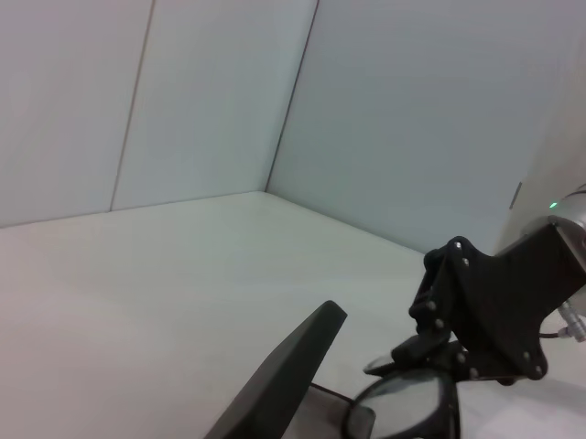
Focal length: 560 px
The surface at 385,80 vs the surface at 77,247: is the first one nearer the camera?
A: No
B: Yes
A

Distance of the surface at 172,245 from the lens?
A: 60.7 centimeters
B: 118.2 centimeters
C: 31.2 centimeters
D: 16.0 centimeters
A

what depth is the surface at 70,200 at
A: 58.2 centimeters
B: 197.0 centimeters
C: 31.6 centimeters
D: 107.1 centimeters
A

Is the surface at 538,297 or is the surface at 507,216 the farther one from the camera?
A: the surface at 538,297
B: the surface at 507,216
B

